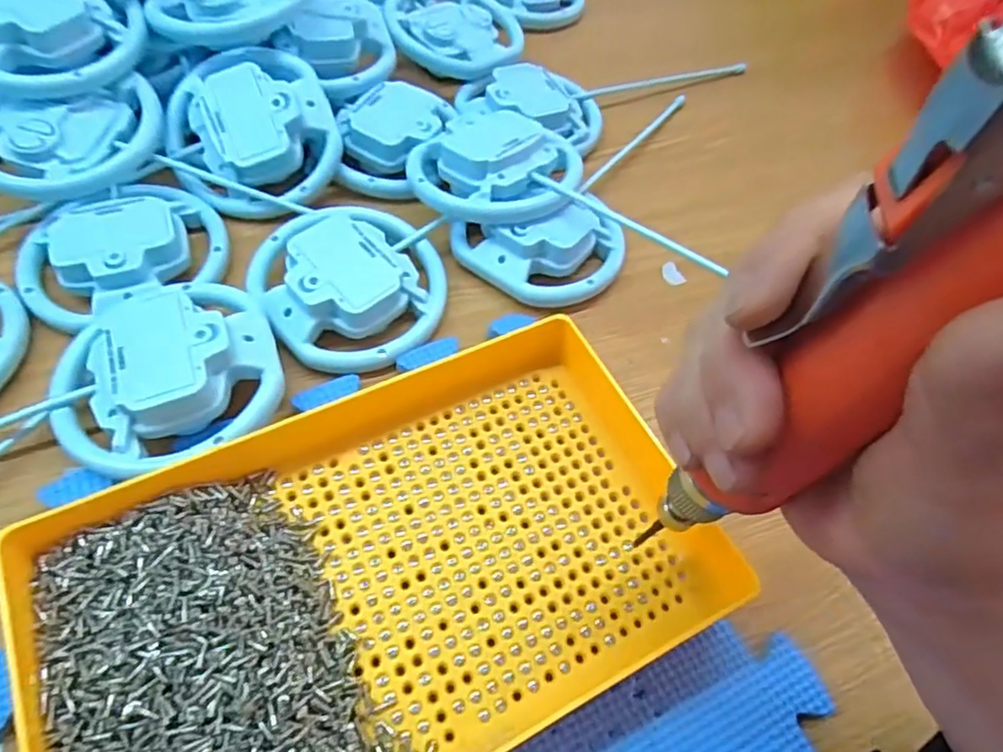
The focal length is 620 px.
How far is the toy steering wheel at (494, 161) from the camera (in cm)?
37.1
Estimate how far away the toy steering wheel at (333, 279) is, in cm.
33.6
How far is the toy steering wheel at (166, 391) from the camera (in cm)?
29.1
